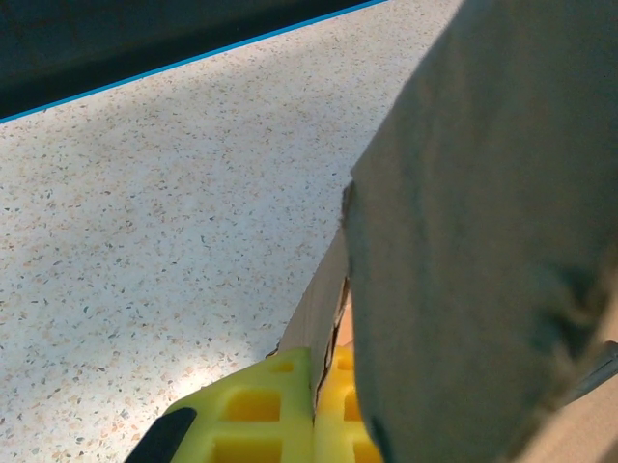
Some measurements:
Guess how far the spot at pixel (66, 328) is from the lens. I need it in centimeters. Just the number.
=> 22.9
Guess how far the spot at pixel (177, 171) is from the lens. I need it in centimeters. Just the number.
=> 30.0
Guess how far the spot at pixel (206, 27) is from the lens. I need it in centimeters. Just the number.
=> 37.6
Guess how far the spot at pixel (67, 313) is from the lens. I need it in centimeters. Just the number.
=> 23.4
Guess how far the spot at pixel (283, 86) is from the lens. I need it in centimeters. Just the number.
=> 37.1
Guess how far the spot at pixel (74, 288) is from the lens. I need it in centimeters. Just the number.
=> 24.2
